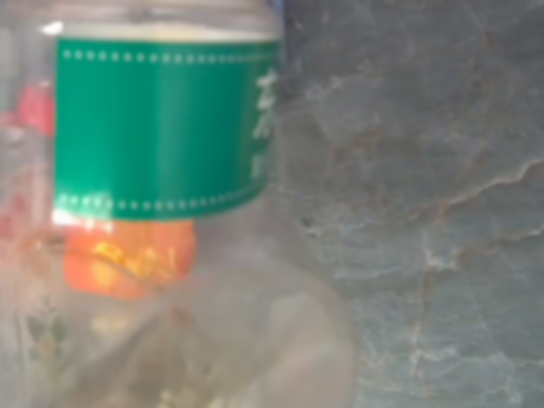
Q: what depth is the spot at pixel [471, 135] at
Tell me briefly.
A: 0.251 m, roughly.
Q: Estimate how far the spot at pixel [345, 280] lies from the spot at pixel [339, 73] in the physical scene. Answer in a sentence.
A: The distance is about 0.086 m.
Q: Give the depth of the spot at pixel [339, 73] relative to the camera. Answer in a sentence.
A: Its depth is about 0.255 m.
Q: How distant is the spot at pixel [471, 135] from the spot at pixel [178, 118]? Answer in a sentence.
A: I get 0.211 m.
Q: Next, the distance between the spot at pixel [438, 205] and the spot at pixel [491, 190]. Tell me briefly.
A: 0.020 m or so.
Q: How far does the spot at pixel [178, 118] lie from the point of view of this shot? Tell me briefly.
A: 0.061 m or so.
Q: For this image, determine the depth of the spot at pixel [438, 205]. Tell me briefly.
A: 0.254 m, roughly.
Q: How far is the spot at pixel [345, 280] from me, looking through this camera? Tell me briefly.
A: Approximately 0.260 m.
